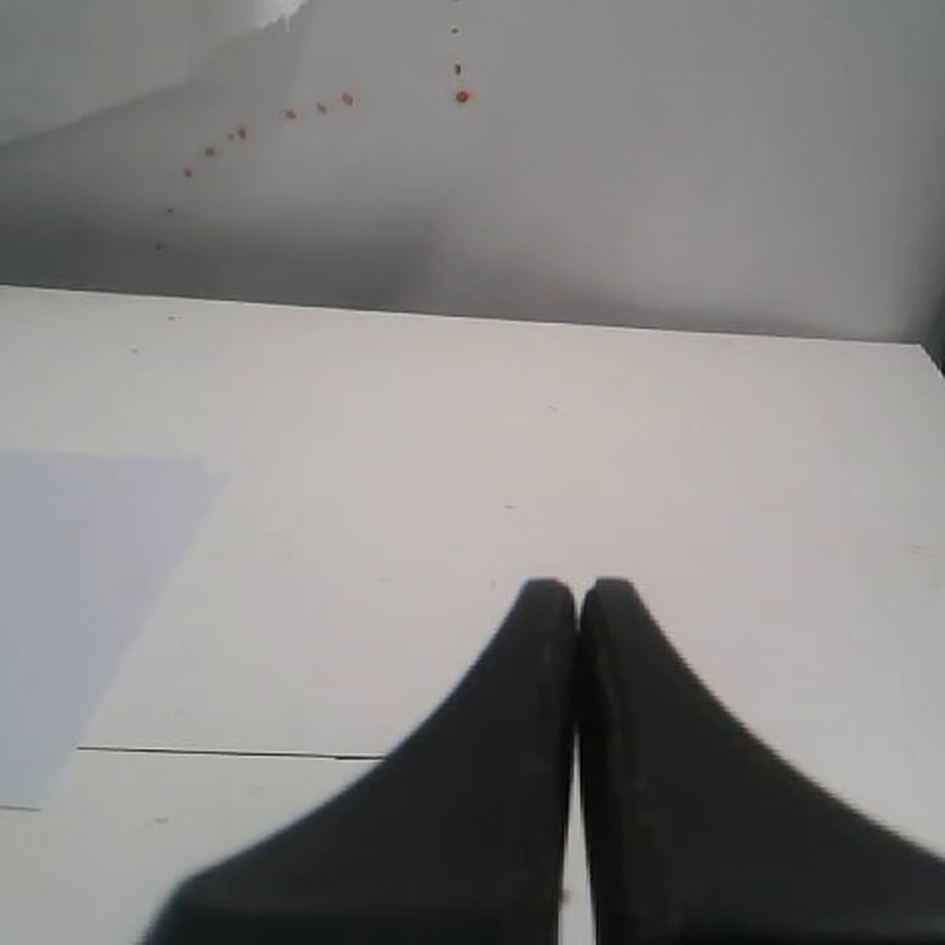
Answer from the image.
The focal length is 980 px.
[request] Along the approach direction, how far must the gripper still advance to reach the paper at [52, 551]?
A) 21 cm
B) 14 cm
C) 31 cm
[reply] C
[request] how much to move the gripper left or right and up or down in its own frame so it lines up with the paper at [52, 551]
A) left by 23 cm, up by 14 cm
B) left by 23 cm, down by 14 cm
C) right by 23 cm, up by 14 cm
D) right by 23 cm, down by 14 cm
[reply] B
